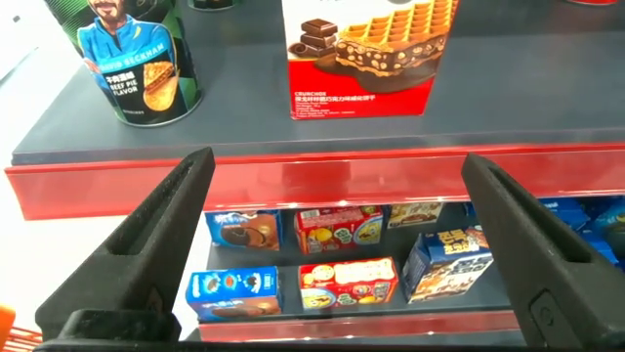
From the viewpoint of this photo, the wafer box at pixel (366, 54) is 0.188 meters away.
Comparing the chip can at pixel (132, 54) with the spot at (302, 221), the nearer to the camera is the chip can at pixel (132, 54).
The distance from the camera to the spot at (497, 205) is 0.102 meters.
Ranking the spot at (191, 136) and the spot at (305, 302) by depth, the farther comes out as the spot at (305, 302).
